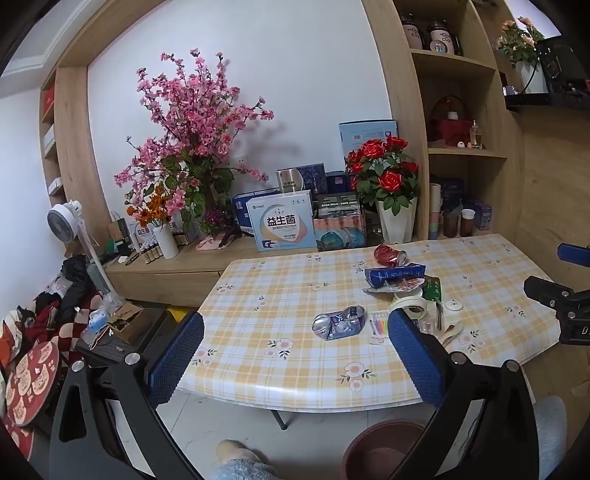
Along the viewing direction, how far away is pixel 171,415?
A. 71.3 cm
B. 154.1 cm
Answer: A
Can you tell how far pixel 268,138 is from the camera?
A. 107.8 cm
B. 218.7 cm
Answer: A
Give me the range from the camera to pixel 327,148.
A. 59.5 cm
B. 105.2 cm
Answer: B
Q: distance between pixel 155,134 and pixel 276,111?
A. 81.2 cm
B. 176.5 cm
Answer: A
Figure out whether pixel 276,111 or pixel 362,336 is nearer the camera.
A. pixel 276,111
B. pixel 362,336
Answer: B
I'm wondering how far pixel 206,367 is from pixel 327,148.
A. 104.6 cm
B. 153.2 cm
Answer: A
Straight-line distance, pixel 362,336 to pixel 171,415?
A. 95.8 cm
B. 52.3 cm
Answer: A
